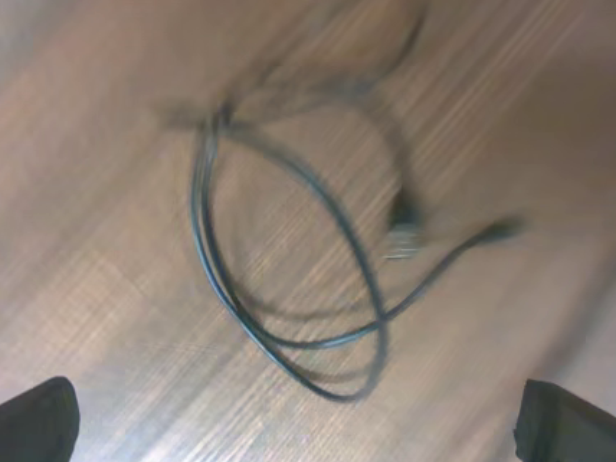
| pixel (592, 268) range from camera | 8.1 in |
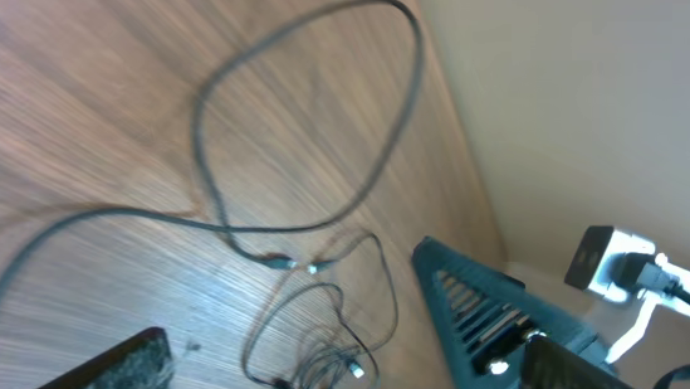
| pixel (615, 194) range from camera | 24.9 in |
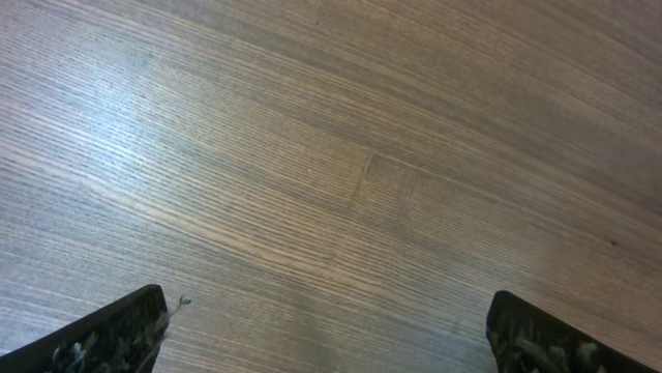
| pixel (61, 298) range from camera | 7.7 in |
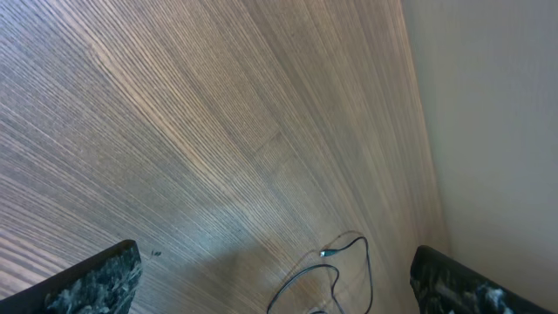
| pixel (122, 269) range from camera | 3.3 in |
